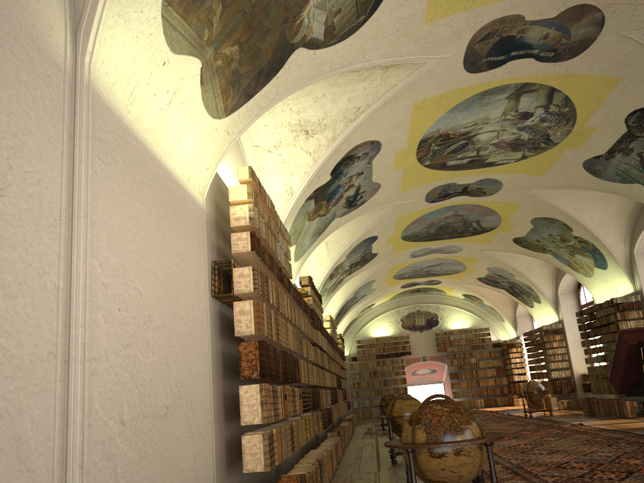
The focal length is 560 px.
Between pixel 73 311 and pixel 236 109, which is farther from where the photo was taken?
pixel 236 109

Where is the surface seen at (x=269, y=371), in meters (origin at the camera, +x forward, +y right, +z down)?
(7.63, -0.72, 1.63)

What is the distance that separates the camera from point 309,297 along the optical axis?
51.7 ft

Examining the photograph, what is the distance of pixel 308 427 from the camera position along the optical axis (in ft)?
37.2

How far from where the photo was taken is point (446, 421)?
567 cm

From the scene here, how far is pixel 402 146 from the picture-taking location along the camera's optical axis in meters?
13.4

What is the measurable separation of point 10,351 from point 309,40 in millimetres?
5980

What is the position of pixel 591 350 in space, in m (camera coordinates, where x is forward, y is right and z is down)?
(20.69, 10.00, 3.64)

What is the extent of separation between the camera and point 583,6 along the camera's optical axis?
9.39 metres

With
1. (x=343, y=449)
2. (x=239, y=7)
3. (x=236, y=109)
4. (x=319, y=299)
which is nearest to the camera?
(x=239, y=7)

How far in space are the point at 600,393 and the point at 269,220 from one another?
657 inches

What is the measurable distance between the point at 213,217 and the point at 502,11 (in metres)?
5.89

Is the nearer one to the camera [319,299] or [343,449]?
[343,449]

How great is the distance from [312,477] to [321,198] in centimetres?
700

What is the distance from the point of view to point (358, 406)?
1364 inches

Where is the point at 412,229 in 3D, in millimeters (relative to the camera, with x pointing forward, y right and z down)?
(21186, 3453, -890)

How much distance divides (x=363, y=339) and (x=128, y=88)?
104ft

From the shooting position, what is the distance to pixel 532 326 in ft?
110

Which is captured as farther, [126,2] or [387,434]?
[387,434]

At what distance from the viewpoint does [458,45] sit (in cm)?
997

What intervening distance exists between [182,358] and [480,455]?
3.20 metres

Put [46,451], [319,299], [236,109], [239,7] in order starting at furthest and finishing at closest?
1. [319,299]
2. [236,109]
3. [239,7]
4. [46,451]

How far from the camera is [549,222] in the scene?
19.7 metres
